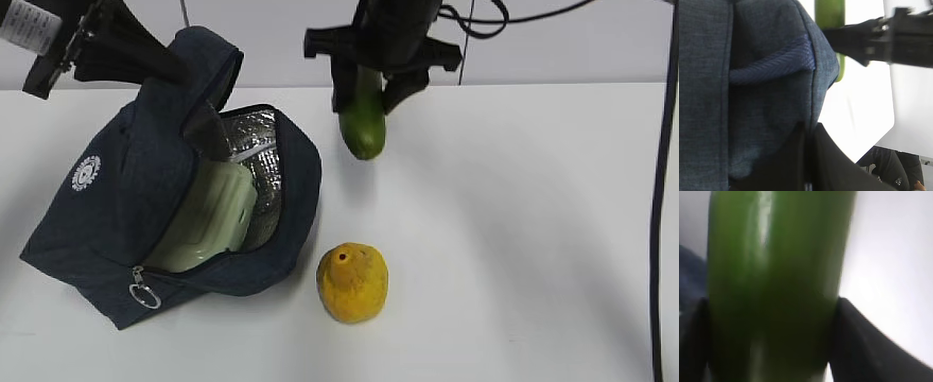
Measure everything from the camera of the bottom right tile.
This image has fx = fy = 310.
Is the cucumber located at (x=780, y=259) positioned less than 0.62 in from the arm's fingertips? nope
